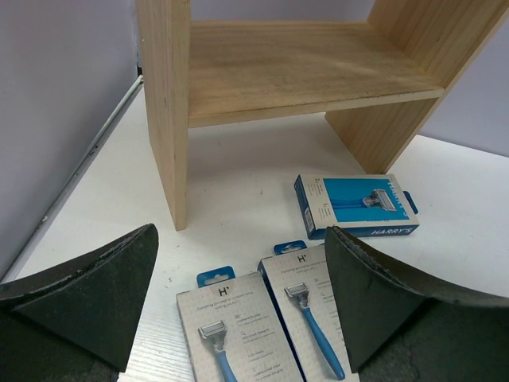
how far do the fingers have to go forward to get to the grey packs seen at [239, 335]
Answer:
That'd be 2.1 centimeters.
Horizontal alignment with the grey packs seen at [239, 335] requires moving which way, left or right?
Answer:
From what I can see, left.
